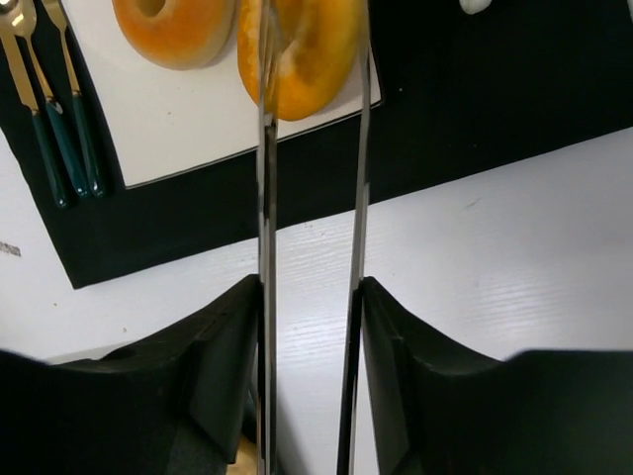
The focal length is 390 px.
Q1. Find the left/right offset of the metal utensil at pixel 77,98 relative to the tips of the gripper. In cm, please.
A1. 19.5 left

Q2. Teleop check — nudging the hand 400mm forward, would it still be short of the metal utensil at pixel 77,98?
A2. Nope

